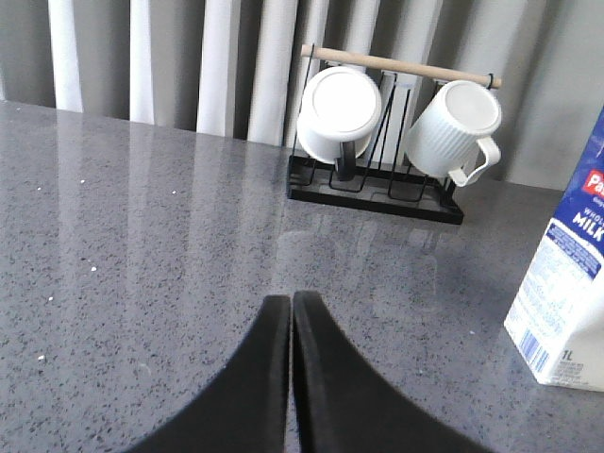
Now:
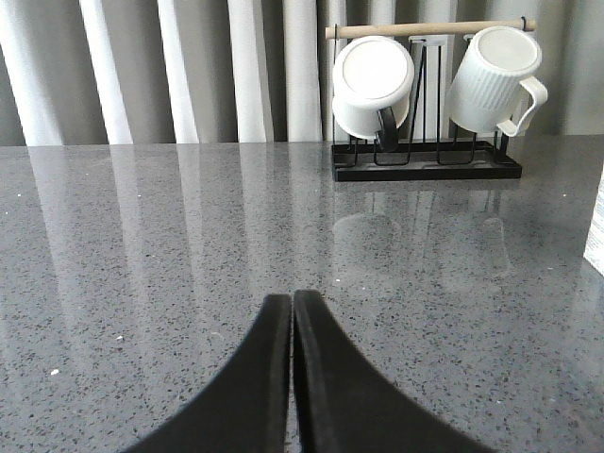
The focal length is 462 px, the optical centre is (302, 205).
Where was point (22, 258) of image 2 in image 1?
out of view
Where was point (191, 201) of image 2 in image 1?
[137, 197]
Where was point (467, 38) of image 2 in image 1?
[436, 81]
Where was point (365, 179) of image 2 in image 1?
[317, 201]
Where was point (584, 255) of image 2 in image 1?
[504, 323]
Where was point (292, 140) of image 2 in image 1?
[251, 139]
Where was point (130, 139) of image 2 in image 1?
[80, 106]
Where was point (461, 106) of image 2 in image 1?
[420, 148]
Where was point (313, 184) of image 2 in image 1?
[266, 198]
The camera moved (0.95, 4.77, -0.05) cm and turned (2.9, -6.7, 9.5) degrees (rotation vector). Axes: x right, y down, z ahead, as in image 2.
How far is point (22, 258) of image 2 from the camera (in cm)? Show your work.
Match in image 1: out of view, so can't triangulate
Depth by eye: about 41.4 cm
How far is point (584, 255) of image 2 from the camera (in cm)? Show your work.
Match in image 1: (504, 323)
Lens distortion: small
Without the rotation = (504, 323) rotated by (-2.9, 6.7, -9.5) degrees = (596, 314)
Shift in y = 314 - 255 = 59 px
Pixels from centre = 314 - 205 = 109 px
Depth = (focal length * move down - pixels from centre * move ahead) / shift = (462 * 4.77 - 109 * (-0.05)) / 59 = (2203.74 - (-5.45)) / 59 = 2209.19 / 59 = 37.4 cm
